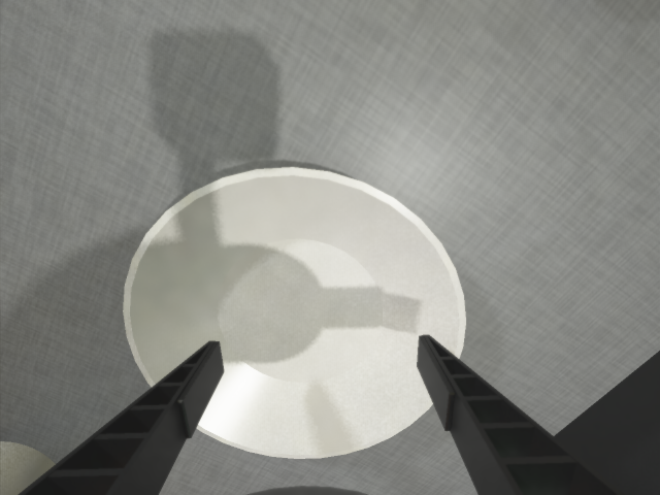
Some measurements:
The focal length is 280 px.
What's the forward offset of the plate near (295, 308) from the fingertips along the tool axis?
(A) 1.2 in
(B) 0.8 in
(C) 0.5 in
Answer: A
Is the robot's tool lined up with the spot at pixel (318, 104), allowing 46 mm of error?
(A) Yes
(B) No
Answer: B
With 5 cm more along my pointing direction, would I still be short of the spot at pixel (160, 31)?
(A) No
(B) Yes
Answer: A
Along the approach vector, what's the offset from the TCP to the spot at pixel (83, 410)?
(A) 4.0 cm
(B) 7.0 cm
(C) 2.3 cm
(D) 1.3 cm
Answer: A
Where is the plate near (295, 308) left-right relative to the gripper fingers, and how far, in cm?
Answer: Left: 1.4 cm.
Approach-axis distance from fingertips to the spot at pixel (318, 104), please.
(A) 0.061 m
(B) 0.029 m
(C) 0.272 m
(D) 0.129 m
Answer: B
